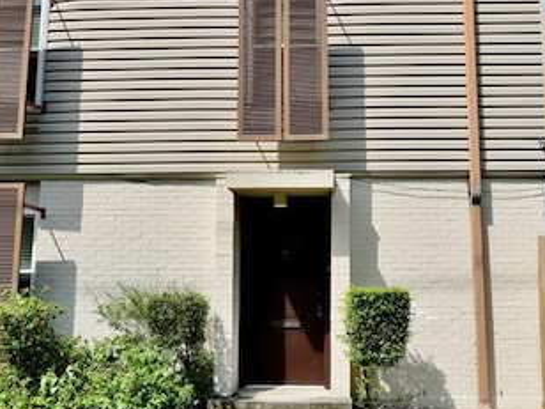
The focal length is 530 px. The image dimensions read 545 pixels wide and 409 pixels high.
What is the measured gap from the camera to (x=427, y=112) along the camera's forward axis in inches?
244

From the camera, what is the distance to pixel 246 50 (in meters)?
6.25

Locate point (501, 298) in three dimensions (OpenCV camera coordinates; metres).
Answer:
(2.57, 1.05, 5.73)

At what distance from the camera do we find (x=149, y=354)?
542 cm

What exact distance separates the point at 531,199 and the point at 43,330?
5.41 meters

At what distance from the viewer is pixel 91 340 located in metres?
6.21

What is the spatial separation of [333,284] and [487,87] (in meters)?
2.95

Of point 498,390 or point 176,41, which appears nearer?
point 498,390

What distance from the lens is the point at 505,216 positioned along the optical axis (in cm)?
589

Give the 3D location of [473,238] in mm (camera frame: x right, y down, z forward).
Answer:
(2265, 379, 5820)

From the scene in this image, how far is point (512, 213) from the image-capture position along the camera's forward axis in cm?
589

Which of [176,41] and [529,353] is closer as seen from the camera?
[529,353]

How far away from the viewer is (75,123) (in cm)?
665

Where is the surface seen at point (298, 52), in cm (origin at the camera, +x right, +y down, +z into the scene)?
(31, -173, 618)

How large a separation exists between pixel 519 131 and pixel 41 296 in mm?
5843

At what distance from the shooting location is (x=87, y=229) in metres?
6.40

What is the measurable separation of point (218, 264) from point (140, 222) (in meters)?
1.12

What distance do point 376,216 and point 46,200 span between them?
3875mm

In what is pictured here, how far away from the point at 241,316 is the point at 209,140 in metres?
2.10

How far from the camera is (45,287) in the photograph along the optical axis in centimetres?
629
